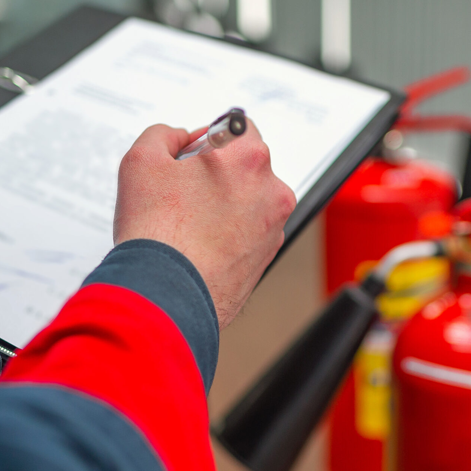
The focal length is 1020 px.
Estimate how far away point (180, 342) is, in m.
0.441
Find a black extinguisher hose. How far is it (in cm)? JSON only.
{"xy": [307, 375], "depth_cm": 73.3}
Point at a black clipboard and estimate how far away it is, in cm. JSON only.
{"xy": [90, 33], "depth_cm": 70.1}
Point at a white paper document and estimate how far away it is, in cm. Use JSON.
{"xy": [87, 145], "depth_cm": 62.9}
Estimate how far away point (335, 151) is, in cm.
59.6
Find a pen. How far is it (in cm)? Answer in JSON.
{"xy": [217, 134], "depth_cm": 51.3}
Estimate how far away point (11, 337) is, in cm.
57.9
